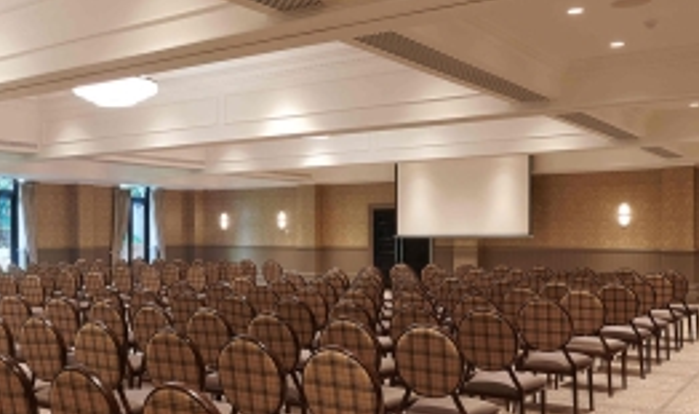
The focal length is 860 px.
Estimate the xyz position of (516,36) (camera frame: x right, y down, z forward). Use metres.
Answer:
(1.51, -1.58, 8.82)

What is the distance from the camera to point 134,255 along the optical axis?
23.6 metres

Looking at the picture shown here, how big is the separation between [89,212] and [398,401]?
17057 mm

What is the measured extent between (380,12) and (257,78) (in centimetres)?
588

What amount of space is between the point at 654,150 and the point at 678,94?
6.92m

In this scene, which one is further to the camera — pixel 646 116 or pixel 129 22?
pixel 646 116

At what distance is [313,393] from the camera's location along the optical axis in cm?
411

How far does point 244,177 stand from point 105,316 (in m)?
13.4

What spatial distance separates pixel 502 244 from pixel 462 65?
13291mm

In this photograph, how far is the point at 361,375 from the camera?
3898 mm

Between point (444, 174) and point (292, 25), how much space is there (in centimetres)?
1349

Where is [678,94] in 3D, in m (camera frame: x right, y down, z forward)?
(3.30, -1.10, 9.84)

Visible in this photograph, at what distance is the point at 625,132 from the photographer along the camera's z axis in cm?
1350

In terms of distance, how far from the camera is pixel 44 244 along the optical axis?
19.9m

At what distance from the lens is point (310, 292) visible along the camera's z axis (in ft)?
30.8

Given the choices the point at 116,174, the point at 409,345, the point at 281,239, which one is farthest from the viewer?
the point at 281,239

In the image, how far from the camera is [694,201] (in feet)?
62.7

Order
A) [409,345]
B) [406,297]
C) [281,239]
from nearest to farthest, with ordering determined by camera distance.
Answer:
[409,345] → [406,297] → [281,239]

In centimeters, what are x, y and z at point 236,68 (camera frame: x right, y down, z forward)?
(-154, -183, 1159)

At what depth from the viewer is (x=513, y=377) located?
6.09 m

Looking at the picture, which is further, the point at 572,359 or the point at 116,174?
the point at 116,174

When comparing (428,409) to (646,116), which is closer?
(428,409)

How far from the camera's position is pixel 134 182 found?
2112 centimetres
